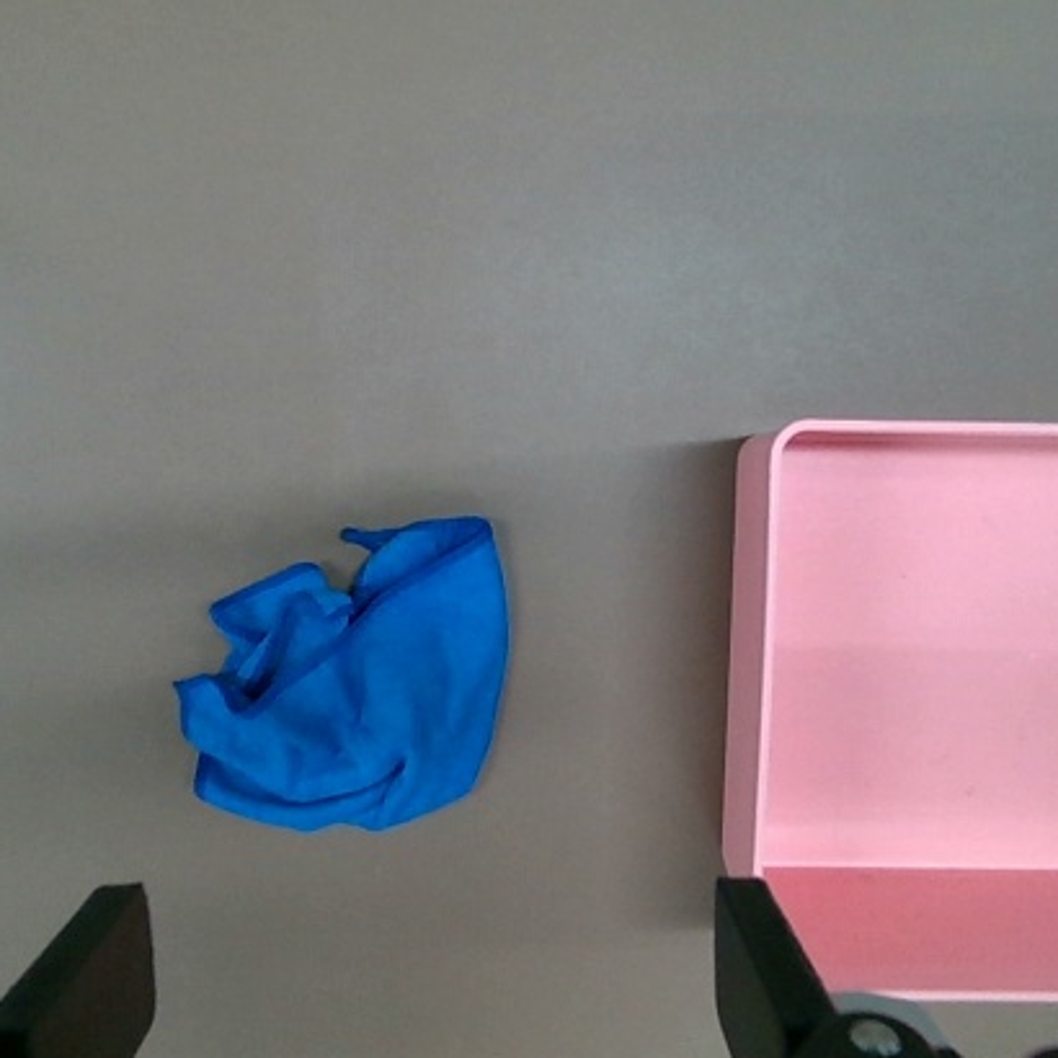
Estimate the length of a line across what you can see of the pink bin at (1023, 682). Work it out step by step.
Real span ≈ 25.3 cm
Edges: (1020, 997), (1029, 427)
Span in the image = √((1029 − 1020)² + (997 − 427)²) = 570 px
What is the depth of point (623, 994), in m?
0.529
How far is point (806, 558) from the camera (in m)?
0.489
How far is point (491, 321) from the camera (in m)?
0.479
